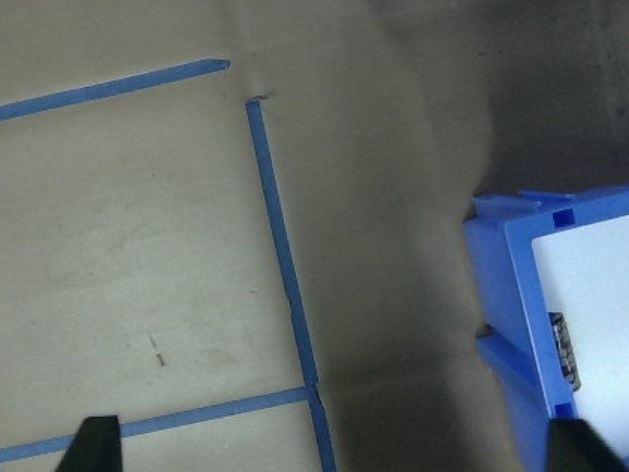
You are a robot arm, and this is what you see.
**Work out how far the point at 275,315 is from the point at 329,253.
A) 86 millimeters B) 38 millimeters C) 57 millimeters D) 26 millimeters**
C

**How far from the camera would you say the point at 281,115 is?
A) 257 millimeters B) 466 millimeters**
B

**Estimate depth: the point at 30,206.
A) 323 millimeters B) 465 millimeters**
B

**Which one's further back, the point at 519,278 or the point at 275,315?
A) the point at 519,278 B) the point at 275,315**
B

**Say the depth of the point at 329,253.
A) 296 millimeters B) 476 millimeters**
B

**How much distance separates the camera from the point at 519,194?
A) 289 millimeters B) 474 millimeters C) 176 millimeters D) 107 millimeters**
B

